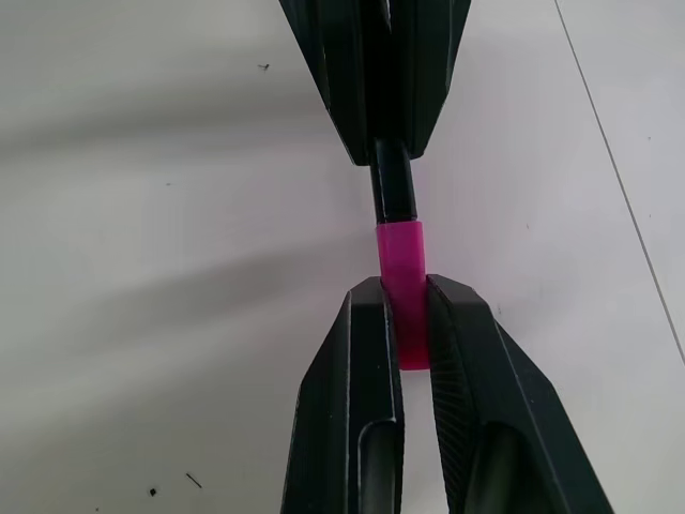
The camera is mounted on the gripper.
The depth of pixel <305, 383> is 6.6 centimetres.
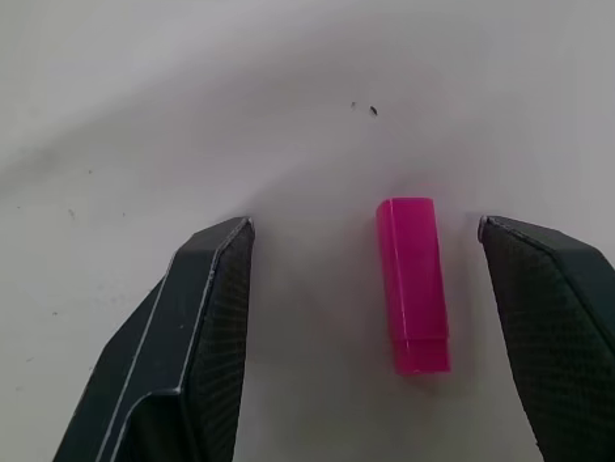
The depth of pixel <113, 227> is 10.7 centimetres.
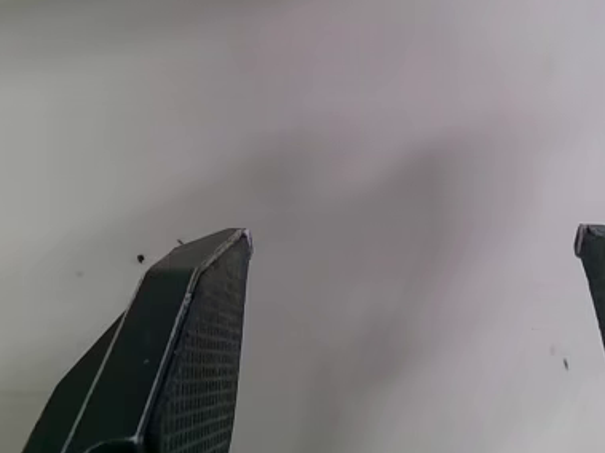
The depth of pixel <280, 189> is 13.7 centimetres.
